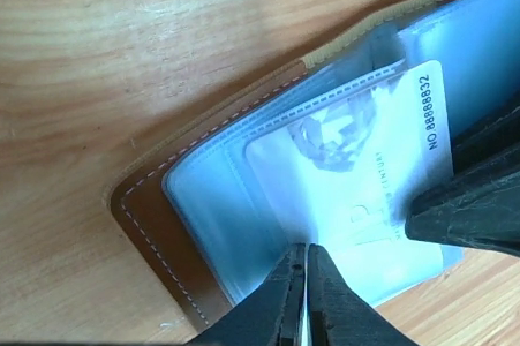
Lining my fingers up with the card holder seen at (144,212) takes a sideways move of 1.5in left.
